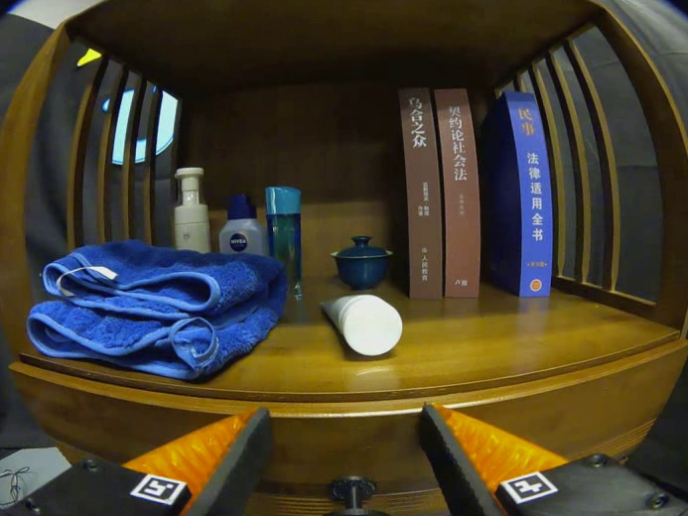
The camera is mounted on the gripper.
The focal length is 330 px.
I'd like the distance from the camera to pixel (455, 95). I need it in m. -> 0.311 m.
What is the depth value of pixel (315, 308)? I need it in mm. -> Around 311 mm.
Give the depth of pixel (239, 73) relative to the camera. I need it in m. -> Its depth is about 0.401 m.
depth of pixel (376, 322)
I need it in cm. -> About 19.0 cm from the camera.
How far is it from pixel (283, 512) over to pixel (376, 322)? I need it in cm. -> Approximately 14.9 cm.
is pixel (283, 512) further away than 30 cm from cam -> No.
